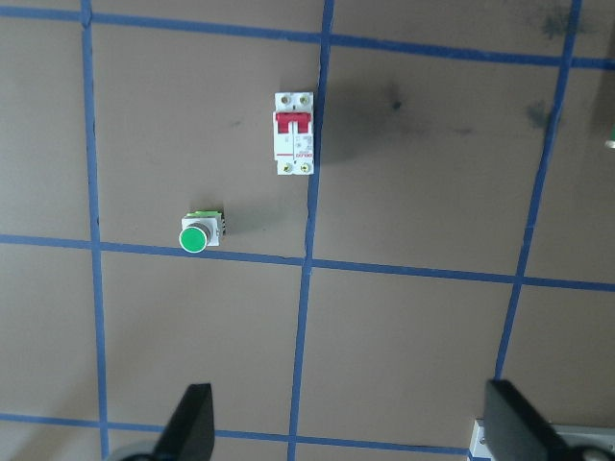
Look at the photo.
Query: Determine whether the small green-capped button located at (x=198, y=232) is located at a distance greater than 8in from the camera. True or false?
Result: True.
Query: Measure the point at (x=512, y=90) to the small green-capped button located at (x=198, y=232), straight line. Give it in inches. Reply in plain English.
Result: Straight line: 13.5in.
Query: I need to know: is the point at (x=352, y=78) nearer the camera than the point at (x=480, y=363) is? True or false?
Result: True.
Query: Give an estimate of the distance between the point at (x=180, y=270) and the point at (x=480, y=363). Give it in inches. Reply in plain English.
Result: Roughly 14.6in.
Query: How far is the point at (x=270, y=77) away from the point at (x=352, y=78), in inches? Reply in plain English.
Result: Straight line: 3.2in.
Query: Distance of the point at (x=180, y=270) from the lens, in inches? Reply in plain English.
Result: That's 19.8in.
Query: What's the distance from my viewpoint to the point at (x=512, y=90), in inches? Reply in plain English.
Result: It's roughly 17.7in from the lens.
